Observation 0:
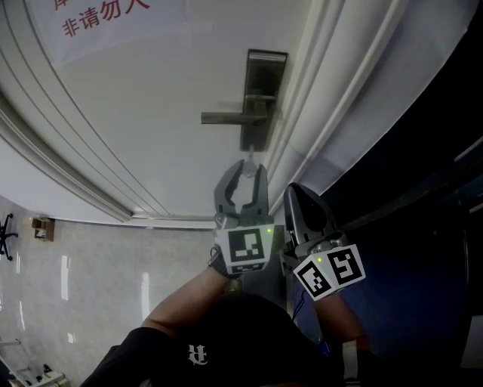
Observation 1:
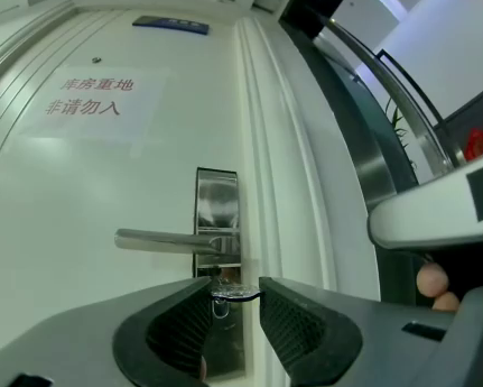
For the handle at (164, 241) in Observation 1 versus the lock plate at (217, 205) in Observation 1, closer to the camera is the handle.
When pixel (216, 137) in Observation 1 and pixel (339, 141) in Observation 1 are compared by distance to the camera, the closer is pixel (216, 137) in Observation 1.
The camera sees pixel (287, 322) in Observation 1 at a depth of 8.2 centimetres.
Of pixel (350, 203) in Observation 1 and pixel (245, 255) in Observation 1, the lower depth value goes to pixel (245, 255) in Observation 1.
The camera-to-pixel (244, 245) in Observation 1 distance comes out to 24.1 centimetres.
